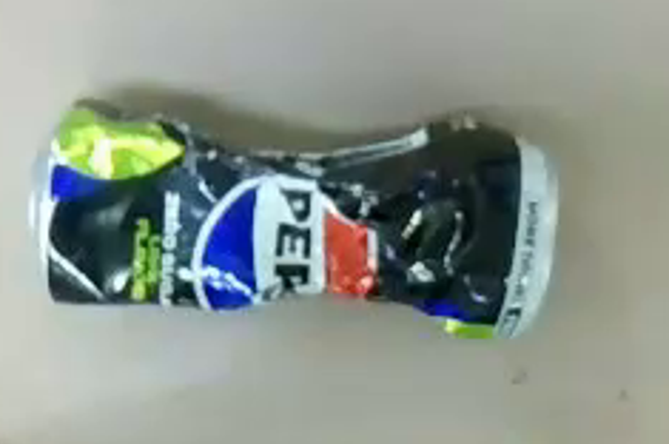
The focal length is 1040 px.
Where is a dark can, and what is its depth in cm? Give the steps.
Location: (434, 217)
Opposite edges: (38, 190), (555, 234)
Size in the image = √((555 − 38)² + (234 − 190)²) = 519 px
Real size ≈ 12.6 cm
Depth = focal length × real size / size in the image = 1040 × 12.6 / 519 = 25.2 cm
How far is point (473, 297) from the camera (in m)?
0.244
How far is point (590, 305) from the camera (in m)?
0.293
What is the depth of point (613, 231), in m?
0.289
